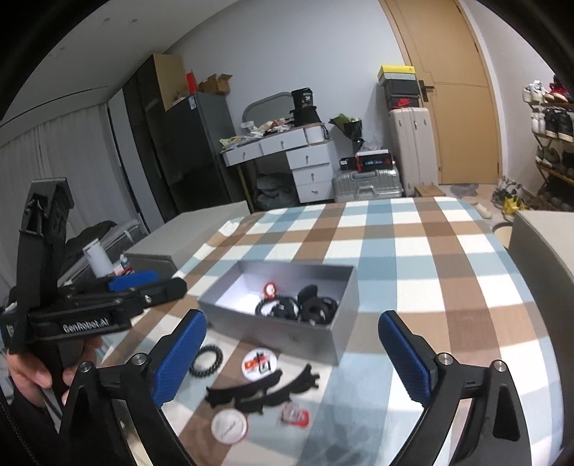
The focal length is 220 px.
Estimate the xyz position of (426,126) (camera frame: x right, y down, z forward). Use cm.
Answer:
(92.7, -85.6, 115.9)

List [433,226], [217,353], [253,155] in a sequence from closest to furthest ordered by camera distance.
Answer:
1. [217,353]
2. [433,226]
3. [253,155]

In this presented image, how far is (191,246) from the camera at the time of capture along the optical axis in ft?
1.815

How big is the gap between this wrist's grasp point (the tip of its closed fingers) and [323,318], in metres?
0.127

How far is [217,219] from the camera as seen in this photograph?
64.8cm

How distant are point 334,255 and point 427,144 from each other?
1.423 m

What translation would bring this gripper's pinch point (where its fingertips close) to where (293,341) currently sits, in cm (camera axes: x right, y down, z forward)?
(-0.1, 5.6, 8.0)

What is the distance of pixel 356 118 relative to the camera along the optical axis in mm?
1576

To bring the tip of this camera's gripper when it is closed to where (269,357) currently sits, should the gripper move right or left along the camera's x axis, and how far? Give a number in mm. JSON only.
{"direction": "left", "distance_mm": 28}

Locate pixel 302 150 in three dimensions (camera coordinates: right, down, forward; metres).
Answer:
(0.069, -0.779, 1.615)

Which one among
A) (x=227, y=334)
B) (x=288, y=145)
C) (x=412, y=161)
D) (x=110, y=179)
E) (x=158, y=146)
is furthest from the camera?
(x=110, y=179)

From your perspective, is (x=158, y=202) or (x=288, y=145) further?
(x=158, y=202)

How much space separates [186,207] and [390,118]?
2.293m

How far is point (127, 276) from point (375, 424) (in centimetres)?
27.6

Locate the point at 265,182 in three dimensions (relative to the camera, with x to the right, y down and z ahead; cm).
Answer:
(-26.8, -64.1, 205.4)

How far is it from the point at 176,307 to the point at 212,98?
2.222m

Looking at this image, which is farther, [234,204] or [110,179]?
[110,179]

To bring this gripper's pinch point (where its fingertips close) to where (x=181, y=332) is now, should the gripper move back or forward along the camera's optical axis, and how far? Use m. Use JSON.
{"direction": "back", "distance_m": 0.045}

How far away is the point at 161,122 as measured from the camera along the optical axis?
1848 mm

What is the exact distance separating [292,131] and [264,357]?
1.674 metres

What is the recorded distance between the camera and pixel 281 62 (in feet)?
5.203

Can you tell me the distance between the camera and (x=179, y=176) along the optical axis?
2.135 m

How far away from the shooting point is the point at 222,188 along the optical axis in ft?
6.567

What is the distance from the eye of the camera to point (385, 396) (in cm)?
15.8

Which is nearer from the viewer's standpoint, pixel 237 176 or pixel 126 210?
pixel 237 176

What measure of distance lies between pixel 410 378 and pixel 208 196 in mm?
2318

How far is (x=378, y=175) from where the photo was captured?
129.5 cm
